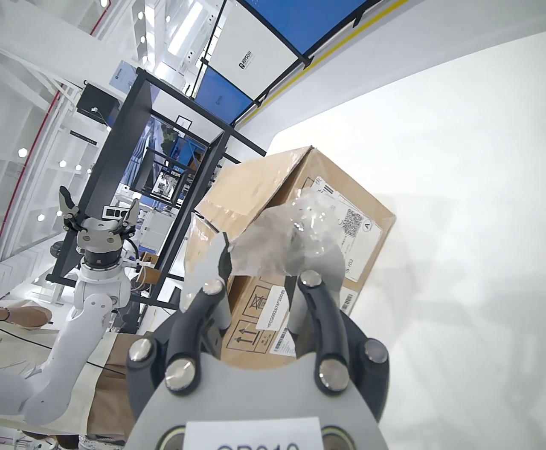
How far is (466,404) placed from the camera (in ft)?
0.484

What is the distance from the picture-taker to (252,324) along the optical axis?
20.4 cm

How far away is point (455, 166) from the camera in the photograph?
0.221 meters

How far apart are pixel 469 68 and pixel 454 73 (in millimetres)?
19

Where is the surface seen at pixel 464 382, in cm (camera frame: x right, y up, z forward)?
(16.7, -13.3, 15.5)

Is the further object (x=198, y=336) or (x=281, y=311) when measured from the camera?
(x=281, y=311)

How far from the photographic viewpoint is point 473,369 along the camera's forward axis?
0.153m

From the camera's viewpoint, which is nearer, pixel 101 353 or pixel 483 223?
pixel 483 223

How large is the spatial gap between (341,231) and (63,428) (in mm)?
909

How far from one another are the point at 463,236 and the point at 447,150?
11.2 cm

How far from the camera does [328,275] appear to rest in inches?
4.02

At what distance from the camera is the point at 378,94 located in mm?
376

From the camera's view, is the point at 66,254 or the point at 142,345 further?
the point at 66,254

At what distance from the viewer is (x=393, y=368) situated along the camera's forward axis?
0.667 ft

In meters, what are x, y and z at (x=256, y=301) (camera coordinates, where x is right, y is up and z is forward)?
(-0.010, -0.077, 0.200)

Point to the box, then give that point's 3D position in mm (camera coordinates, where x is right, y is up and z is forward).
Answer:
(255,188), at (-13, 39, 234)

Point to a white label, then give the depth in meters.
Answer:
(355, 221), 0.232 meters

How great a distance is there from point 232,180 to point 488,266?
312 mm

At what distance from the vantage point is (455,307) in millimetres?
180
